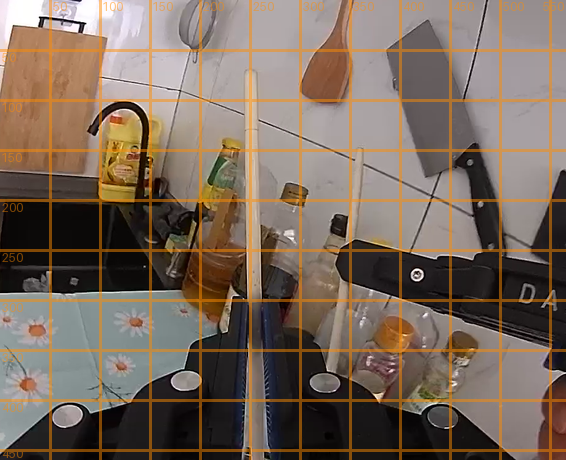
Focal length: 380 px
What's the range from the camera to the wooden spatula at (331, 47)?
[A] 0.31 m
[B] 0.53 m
[B]
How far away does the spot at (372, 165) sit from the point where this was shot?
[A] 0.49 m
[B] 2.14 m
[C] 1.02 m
[A]
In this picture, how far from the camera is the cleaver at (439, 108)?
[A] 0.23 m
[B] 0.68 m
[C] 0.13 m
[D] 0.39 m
[D]
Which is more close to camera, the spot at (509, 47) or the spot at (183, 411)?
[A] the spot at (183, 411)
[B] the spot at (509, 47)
[A]
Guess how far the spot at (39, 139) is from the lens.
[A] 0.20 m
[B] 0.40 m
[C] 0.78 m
[C]
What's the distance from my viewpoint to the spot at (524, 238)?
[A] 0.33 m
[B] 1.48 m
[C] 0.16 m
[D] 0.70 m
[A]
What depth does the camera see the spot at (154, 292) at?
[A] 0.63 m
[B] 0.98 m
[A]
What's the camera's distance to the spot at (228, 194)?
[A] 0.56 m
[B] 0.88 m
[A]
